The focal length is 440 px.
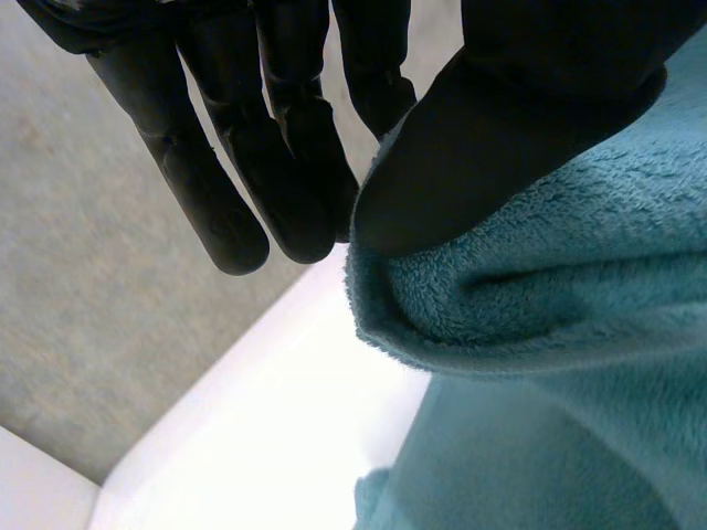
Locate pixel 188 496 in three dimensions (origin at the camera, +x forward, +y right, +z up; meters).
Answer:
(0.430, -0.166, -0.228)

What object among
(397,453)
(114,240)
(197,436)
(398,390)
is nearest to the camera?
(397,453)

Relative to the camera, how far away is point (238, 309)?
703 millimetres

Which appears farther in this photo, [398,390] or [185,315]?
[185,315]

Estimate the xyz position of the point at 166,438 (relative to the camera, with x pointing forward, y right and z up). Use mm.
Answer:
(597, -261, -236)

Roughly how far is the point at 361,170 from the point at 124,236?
1.269 ft

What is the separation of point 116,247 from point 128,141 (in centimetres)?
15.3

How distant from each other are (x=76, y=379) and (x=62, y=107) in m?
0.386

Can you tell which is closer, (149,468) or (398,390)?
(398,390)

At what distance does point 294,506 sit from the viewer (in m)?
0.309

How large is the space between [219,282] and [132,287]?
0.125 metres

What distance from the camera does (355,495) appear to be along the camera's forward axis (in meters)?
0.276

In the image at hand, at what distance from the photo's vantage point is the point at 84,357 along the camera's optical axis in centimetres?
63.4

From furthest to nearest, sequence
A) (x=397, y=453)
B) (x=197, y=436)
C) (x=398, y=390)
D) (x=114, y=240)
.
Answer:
(x=114, y=240)
(x=197, y=436)
(x=398, y=390)
(x=397, y=453)

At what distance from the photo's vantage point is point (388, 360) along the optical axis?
363mm

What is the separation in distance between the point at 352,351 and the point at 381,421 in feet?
0.359

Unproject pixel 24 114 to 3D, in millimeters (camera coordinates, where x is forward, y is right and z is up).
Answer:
(568, -436, 204)

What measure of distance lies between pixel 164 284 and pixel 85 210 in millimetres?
148

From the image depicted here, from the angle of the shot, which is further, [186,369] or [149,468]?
[186,369]

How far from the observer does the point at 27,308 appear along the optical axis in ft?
1.967

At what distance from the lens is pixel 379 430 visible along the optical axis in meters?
0.307

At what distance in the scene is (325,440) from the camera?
1.122 feet

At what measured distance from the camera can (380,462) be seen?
282 millimetres
